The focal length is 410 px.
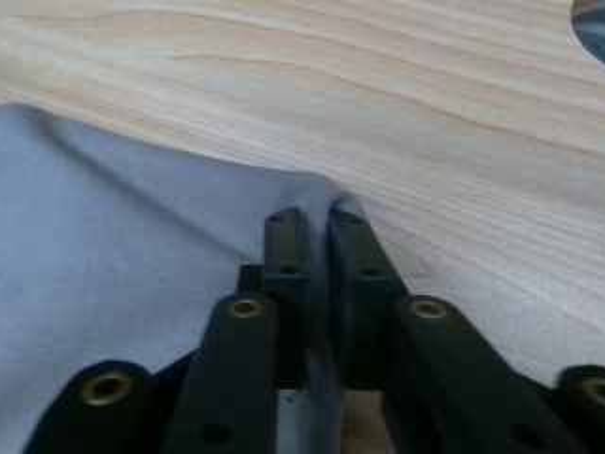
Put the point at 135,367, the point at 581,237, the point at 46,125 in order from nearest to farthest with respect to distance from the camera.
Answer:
the point at 135,367, the point at 581,237, the point at 46,125

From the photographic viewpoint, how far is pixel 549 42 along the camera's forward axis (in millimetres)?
136

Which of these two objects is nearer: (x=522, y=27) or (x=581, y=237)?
(x=581, y=237)

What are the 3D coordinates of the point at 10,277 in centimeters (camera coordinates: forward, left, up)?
(10.1, 7.6, -1.3)

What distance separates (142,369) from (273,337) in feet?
0.066

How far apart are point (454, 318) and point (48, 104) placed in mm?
153

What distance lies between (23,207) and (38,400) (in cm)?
5.4

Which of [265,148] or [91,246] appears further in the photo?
[265,148]

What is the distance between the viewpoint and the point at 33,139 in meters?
0.124

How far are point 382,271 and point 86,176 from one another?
87 mm

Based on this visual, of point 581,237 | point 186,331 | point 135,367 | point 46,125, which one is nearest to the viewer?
point 135,367

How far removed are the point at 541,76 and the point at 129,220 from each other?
129mm

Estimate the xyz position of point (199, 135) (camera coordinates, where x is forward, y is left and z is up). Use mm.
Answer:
(134, 34, 30)

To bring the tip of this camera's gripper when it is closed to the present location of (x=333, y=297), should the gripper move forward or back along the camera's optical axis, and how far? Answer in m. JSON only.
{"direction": "back", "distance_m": 0.027}

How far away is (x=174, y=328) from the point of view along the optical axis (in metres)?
0.092

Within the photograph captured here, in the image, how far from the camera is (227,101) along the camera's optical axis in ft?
0.454

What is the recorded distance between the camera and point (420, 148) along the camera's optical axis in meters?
0.126

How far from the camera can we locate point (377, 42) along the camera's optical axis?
0.142 metres

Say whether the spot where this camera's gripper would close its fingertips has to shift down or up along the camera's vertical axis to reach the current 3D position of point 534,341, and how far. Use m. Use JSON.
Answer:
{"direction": "down", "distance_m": 0.022}

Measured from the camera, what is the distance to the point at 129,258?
0.318ft

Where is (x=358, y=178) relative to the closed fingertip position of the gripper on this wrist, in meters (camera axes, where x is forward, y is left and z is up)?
(0.011, -0.016, 0.021)

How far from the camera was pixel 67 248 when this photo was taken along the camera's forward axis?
102 mm

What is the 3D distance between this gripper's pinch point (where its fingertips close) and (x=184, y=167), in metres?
0.041

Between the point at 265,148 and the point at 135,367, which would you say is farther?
the point at 265,148

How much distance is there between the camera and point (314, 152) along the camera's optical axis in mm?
128

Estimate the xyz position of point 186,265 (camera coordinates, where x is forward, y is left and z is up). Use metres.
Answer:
(0.096, 0.028, -0.009)

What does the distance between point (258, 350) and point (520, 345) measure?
0.074 meters
